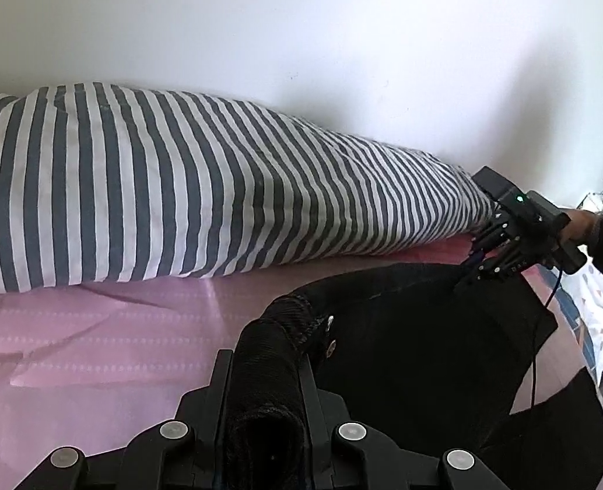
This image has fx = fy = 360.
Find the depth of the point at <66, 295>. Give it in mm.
Somewhere near 210 millimeters.

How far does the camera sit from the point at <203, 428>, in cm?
Somewhere near 7.6 centimeters.

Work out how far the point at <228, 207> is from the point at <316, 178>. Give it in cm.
About 9.6 centimeters.

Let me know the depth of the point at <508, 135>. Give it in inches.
24.6 inches.

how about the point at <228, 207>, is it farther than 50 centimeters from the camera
no

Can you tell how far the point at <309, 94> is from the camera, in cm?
40.9 centimeters, roughly.

